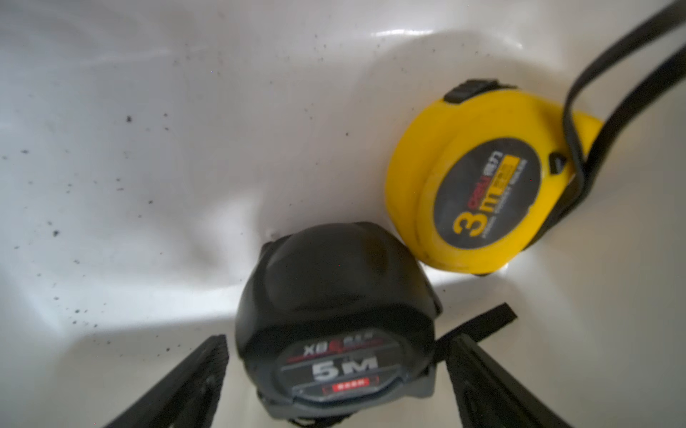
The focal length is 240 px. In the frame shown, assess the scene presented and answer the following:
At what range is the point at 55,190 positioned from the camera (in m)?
0.09

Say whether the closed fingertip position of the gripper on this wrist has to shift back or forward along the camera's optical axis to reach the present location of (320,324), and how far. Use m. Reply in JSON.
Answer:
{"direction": "back", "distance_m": 0.028}

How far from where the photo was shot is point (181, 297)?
0.376 feet

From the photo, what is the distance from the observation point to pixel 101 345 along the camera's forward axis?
122 mm

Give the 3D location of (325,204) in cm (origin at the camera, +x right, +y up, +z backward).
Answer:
(-0.6, 0.2, -10.0)

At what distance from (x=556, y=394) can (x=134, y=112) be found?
0.601 feet

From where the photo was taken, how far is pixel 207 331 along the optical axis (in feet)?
0.41

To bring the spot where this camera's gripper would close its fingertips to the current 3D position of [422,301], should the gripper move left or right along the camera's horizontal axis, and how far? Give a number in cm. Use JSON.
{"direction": "right", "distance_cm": 2.4}

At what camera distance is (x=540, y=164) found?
0.07 m

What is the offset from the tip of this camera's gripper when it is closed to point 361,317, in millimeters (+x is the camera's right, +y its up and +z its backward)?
(6, 22, 28)

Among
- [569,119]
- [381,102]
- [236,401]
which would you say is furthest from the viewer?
[236,401]

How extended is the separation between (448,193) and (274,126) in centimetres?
6.2

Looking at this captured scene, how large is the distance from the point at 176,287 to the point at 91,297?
39 mm

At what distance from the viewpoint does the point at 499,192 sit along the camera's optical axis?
0.07 metres

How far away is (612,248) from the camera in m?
0.08

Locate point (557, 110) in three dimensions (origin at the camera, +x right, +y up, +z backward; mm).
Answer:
(60, 26, -66)

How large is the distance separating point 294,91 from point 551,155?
0.08m

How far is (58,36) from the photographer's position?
0.243ft

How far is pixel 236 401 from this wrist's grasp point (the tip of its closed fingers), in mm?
65

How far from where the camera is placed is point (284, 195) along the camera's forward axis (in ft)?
0.32

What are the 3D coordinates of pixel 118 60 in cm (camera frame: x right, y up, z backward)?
(-7.0, 4.4, -7.6)

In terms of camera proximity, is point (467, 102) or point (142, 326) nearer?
point (467, 102)

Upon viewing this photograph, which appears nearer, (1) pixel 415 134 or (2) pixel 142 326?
(1) pixel 415 134

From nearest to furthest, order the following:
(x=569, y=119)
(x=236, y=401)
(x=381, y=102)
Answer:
(x=569, y=119) < (x=381, y=102) < (x=236, y=401)

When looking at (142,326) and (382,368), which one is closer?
(382,368)

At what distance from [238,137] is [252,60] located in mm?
24

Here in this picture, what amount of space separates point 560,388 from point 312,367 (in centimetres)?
9.7
